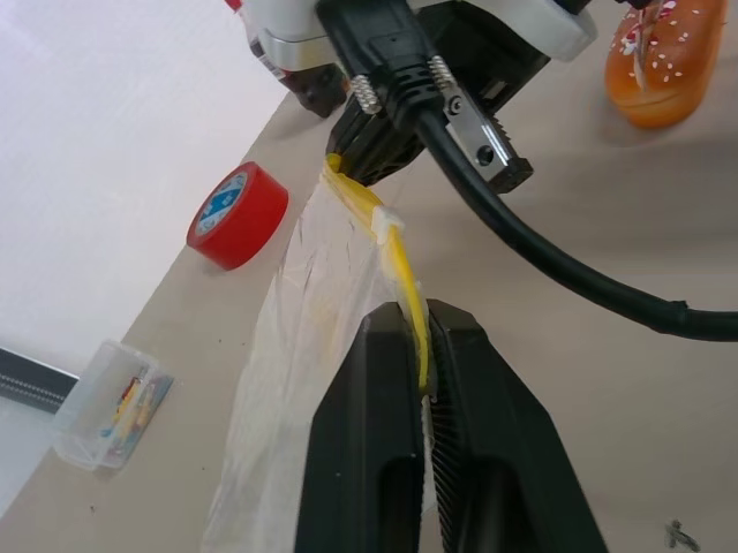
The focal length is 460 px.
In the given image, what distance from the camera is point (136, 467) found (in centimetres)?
37.9

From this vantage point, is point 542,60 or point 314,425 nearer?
point 314,425

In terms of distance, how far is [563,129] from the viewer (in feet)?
0.844

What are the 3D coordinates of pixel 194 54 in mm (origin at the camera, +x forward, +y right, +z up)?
(766, -299, 384)

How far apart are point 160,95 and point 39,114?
176mm

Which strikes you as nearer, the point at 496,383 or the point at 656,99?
the point at 496,383

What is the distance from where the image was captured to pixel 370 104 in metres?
0.108

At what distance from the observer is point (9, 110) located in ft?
2.054

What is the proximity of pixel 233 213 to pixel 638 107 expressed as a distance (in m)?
0.347

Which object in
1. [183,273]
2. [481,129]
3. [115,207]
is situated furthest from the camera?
[115,207]

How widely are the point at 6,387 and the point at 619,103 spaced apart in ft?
2.675

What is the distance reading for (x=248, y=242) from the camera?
1.501 feet

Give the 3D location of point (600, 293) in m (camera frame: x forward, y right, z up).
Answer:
(0.078, 0.040, -0.002)

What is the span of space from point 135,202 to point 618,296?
797 mm

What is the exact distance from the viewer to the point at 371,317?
0.273ft

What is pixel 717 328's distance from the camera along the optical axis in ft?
0.239

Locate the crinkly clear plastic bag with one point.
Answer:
(302, 346)

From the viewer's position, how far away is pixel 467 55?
14.3 cm
